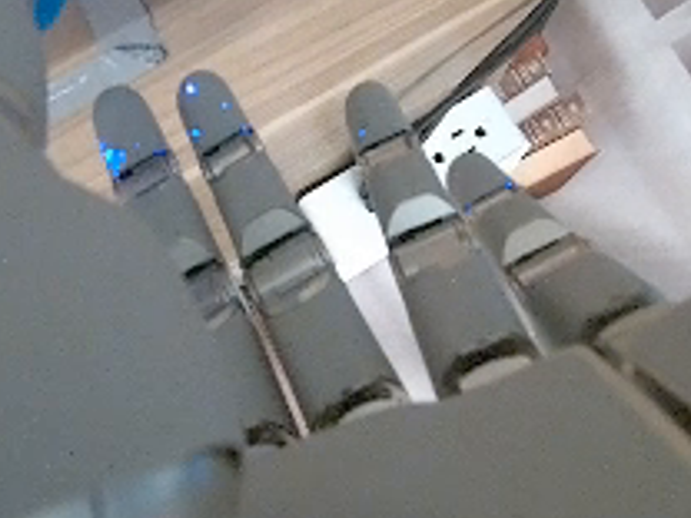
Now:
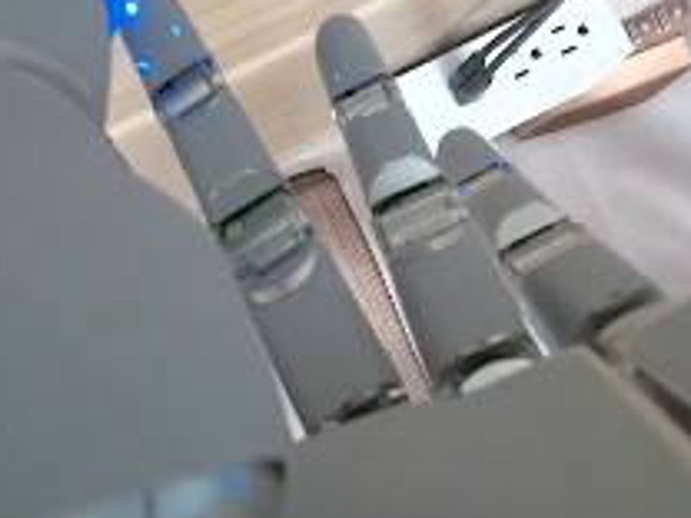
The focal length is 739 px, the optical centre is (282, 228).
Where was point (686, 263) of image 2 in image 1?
hidden
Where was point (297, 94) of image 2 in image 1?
hidden
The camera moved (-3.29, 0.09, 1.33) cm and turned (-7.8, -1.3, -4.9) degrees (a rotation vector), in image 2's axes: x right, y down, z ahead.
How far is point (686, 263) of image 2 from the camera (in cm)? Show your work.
In image 1: hidden, so can't triangulate
Estimated depth ≈ 44.8 cm
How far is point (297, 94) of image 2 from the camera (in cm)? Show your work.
In image 1: hidden, so can't triangulate
Estimated depth ≈ 36.2 cm
